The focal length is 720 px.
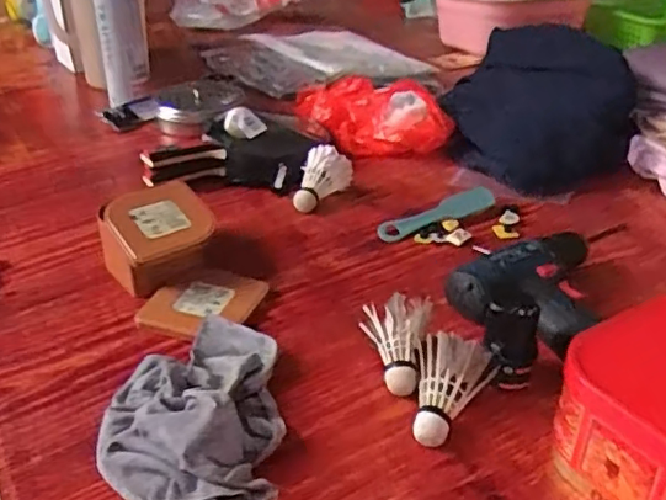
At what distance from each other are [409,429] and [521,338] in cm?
11.5

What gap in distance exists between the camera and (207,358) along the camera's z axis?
2.049 feet

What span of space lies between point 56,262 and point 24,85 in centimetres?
60.4

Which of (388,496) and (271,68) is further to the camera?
(271,68)

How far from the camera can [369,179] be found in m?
0.972

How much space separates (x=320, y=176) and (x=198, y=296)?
240 millimetres

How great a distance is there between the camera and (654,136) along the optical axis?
0.909m

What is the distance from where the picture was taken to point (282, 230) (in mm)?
839

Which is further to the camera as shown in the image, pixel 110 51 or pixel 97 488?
pixel 110 51

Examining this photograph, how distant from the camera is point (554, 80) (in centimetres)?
95.1

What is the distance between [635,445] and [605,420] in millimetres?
24

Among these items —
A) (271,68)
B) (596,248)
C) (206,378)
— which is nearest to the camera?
(206,378)

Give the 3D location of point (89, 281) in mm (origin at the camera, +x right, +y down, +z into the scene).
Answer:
(-252, 32, 733)

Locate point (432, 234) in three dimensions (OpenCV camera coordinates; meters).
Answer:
(0.111, -0.017, 0.805)

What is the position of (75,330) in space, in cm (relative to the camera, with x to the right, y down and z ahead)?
(-24.2, 7.6, 66.6)

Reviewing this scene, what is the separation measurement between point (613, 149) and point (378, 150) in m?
0.301

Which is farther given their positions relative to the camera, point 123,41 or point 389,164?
point 123,41

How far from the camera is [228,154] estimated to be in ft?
2.992

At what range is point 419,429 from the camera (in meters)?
0.545

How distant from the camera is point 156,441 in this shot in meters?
0.510

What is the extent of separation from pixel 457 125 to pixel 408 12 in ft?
2.718

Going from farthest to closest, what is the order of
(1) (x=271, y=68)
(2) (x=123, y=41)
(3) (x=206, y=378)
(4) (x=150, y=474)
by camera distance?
(1) (x=271, y=68) → (2) (x=123, y=41) → (3) (x=206, y=378) → (4) (x=150, y=474)

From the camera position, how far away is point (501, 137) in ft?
3.166
